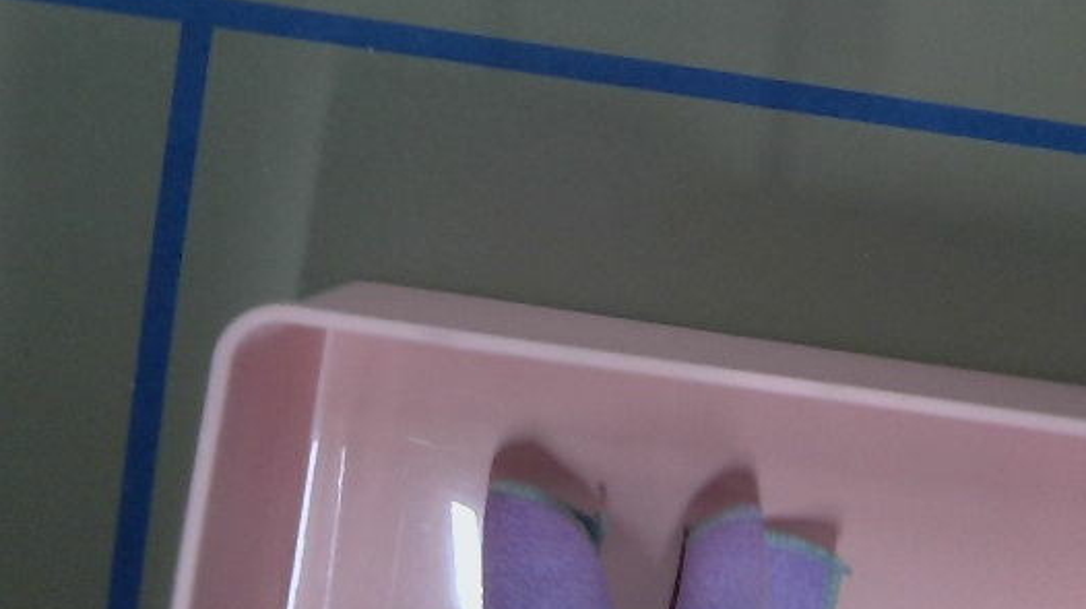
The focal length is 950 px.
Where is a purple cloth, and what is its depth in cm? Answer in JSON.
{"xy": [546, 589], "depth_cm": 28.4}
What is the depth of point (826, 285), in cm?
32.6
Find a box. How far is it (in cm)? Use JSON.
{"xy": [1018, 523], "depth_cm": 32.9}
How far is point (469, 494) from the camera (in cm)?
31.8
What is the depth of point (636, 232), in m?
0.321
